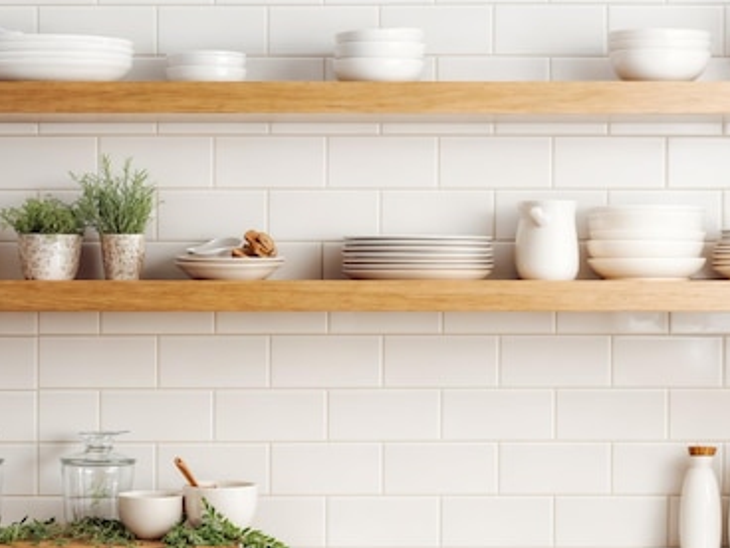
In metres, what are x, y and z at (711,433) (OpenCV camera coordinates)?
(0.76, 0.35, 3.71)

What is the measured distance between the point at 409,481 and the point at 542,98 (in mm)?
897

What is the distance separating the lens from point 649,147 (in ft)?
12.2

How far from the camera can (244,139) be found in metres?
3.69

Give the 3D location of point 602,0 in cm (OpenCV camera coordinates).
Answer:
(52, -60, 371)

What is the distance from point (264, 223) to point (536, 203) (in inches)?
23.8

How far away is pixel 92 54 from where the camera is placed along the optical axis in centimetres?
344

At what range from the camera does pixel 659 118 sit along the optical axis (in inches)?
145

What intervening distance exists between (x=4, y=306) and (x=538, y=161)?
120 centimetres

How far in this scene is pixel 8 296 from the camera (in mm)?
3387

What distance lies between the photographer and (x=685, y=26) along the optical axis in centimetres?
372

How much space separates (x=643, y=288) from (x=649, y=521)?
589 millimetres

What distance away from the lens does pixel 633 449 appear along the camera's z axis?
12.2 ft

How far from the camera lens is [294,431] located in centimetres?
369

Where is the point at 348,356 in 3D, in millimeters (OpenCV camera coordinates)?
(-37, 181, 3696)

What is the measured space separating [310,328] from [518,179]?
0.56 m

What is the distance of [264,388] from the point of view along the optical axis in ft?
12.1

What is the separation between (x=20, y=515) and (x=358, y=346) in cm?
83
